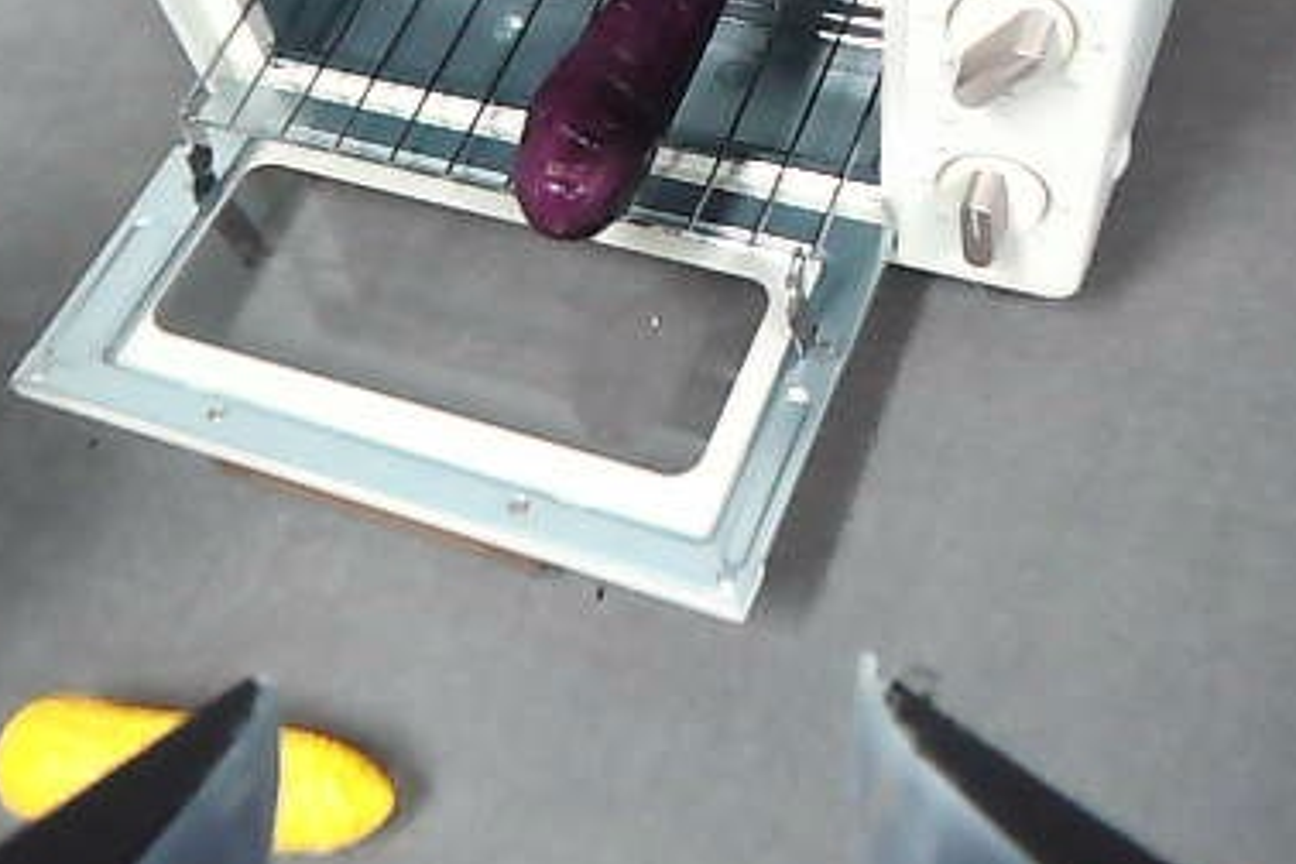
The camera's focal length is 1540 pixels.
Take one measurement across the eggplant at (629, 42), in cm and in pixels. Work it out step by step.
True size: about 4.0 cm
Endpoints: (592, 24), (693, 75)
Size in pixels = sqrt((693 - 592)^2 + (75 - 24)^2) = 113 px
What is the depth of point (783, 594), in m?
0.532
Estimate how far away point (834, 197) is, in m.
0.527
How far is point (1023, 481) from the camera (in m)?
0.539
